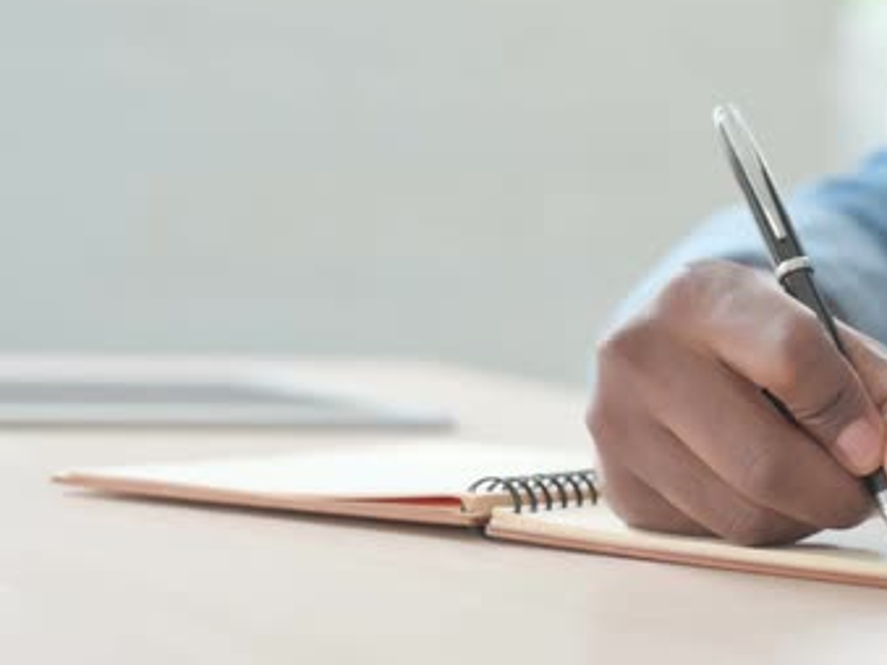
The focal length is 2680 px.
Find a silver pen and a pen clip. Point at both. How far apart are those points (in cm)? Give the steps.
Silver pen: pixel (796, 278), depth ≈ 70.6 cm
Pen clip: pixel (754, 181), depth ≈ 71.6 cm
Gap across the image ≈ 2.8 cm
Depth gap = 71.6 − 70.6 = 1.0 cm
Distance = √(gap across the image² + depth gap²) = √(2.8² + 1.0²) = 3.0 cm
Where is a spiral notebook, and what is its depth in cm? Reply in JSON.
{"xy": [582, 514], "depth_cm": 73.2}
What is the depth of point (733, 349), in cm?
68.4
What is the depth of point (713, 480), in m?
0.686
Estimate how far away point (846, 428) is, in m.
0.670
